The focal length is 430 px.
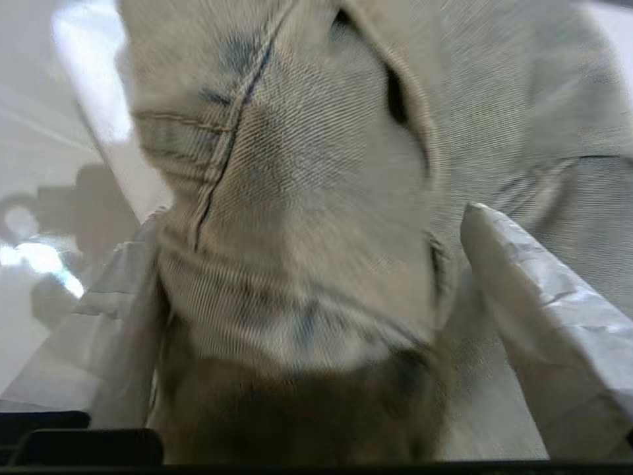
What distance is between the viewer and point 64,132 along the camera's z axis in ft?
0.808

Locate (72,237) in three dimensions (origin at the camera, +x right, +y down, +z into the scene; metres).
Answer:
(-0.145, 0.000, 0.245)

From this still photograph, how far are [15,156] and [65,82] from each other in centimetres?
5.4

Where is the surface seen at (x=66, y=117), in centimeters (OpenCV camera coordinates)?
(-14.9, -7.2, 24.7)

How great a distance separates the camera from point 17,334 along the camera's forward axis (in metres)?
0.238

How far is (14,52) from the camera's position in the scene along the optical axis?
24.3cm

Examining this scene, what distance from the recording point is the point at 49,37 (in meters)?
0.244

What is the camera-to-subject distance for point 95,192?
0.248m

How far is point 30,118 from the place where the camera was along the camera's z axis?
9.59 inches

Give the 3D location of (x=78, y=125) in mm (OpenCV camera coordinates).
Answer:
(-143, -67, 247)

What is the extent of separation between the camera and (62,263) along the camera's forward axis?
0.244m

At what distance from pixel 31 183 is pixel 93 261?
2.32 inches

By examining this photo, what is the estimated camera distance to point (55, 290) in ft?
0.794

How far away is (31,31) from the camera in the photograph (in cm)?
24.5
